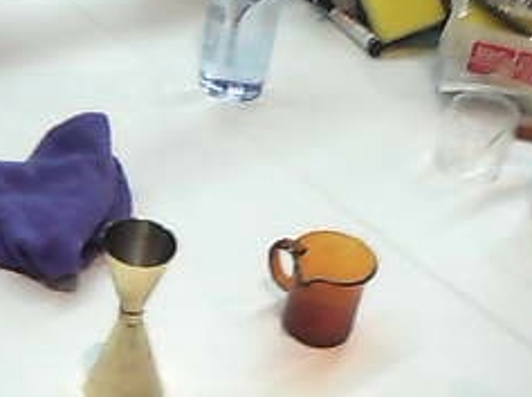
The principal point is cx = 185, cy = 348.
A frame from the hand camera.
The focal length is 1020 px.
> Could you estimate the x, y, z coordinates of the cup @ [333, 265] relative to the camera? I'd like them in mm, and the axes are x right, y down, z forward.
[101, -56, 690]
> Relative to the camera, what is the 3D location of the jigger? Give three values in mm along the axes x right, y down, z forward.
[-37, 22, 625]
